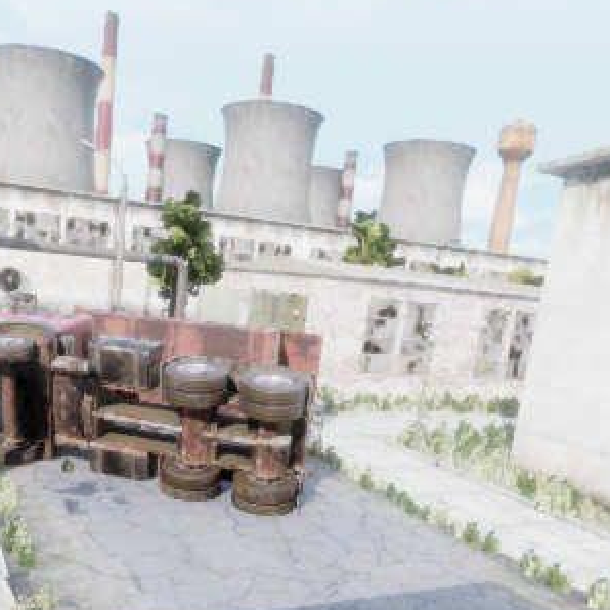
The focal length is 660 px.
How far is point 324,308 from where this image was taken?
95.8 ft

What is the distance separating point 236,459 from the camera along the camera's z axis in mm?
13446

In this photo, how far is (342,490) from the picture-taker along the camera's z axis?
589 inches

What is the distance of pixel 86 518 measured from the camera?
433 inches

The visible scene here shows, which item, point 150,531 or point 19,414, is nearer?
point 150,531

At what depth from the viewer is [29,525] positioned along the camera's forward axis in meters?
10.4

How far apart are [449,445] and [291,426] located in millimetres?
8935

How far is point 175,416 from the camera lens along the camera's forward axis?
13607mm

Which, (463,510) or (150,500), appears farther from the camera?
(463,510)

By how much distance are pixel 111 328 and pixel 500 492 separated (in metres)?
11.3

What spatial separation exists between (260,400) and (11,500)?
4.89 m

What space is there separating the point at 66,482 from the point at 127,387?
2369 millimetres

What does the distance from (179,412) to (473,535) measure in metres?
6.23

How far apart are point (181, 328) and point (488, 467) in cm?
917

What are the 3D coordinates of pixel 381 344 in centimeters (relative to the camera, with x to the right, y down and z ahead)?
(473, 290, 4387)

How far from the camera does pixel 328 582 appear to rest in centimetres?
999

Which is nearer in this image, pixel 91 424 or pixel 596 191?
pixel 91 424

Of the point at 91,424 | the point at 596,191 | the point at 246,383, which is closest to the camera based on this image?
the point at 246,383

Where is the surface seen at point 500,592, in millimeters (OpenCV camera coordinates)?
(3133, 4720, 10637)

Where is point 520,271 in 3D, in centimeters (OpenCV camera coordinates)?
(1696, -215, 5728)

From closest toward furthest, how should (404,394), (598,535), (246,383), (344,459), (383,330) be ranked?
(246,383), (598,535), (344,459), (404,394), (383,330)

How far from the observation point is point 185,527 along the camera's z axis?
11333mm

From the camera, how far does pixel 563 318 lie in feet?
58.8
